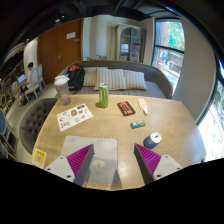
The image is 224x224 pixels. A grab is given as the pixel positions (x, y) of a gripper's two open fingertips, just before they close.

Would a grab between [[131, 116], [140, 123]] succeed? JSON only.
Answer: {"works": false, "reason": "finger_hits_object"}

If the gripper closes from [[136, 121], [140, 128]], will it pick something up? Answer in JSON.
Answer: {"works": true}

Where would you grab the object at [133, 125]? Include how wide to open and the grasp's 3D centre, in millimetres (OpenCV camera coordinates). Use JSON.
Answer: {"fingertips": [[138, 119], [138, 131]], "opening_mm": 86, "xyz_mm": [148, 73, 466]}

